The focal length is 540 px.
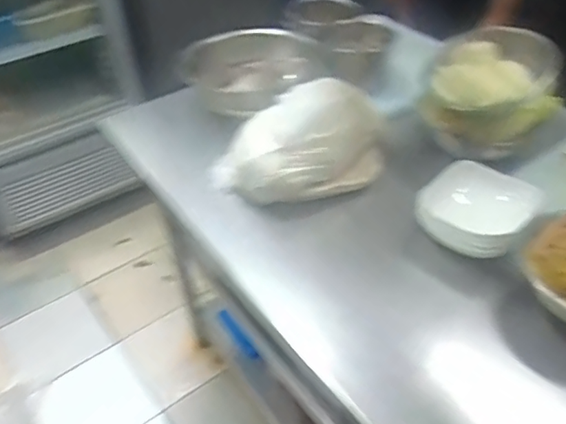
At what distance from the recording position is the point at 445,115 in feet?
2.98

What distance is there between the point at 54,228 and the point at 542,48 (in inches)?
65.57

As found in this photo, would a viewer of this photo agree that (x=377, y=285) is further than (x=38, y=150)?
No

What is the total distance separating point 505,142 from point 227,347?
926mm

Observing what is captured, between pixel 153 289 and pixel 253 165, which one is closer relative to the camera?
pixel 253 165

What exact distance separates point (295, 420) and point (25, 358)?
3.008 feet

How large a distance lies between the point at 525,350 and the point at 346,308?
24.3 centimetres

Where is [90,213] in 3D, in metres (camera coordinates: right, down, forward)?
(-0.692, 0.006, 1.937)

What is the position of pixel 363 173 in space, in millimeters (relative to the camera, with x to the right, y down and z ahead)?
(141, -68, 942)

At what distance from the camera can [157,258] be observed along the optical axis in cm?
187.6

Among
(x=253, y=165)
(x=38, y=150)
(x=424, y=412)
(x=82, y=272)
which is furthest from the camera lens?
(x=82, y=272)

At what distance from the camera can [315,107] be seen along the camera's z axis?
94.9cm

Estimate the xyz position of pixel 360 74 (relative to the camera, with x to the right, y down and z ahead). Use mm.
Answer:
(157, -279, 1095)

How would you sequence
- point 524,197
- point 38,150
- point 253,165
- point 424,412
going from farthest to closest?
point 38,150
point 253,165
point 524,197
point 424,412

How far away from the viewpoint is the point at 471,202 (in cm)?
80.9

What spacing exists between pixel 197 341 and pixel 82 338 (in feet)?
1.28

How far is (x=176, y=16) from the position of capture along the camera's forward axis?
175.7cm

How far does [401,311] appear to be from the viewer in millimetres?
784

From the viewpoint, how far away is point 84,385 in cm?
159.9

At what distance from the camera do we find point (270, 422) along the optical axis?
1.36m

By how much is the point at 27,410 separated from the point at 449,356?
1318 mm

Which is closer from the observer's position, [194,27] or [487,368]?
[487,368]

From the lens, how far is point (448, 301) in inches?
30.12
